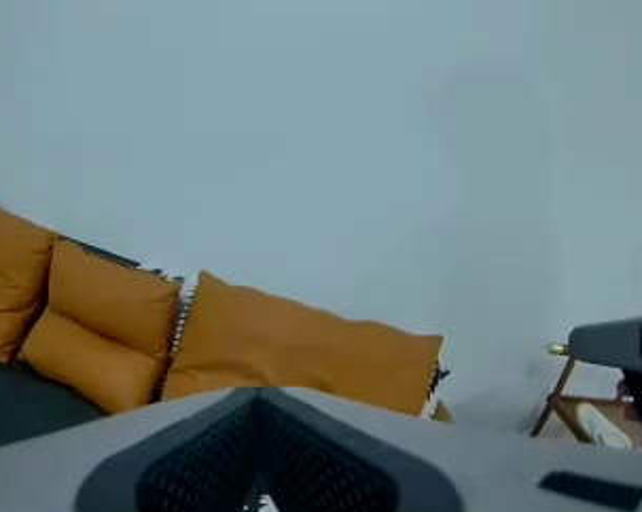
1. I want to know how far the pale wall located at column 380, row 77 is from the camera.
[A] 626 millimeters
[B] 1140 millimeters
[A] 626 millimeters
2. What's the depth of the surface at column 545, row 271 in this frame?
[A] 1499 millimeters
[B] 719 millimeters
[B] 719 millimeters
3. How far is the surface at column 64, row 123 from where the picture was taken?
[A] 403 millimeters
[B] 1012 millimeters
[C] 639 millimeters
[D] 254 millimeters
[C] 639 millimeters
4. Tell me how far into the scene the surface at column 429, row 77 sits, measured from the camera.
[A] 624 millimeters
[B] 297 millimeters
[A] 624 millimeters
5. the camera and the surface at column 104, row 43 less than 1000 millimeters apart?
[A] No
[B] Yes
[B] Yes
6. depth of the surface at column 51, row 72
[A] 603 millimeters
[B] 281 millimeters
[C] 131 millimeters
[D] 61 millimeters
[A] 603 millimeters
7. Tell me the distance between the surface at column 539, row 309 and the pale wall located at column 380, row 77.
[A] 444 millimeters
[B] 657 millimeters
[B] 657 millimeters
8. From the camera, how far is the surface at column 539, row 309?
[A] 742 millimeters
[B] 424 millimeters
[A] 742 millimeters
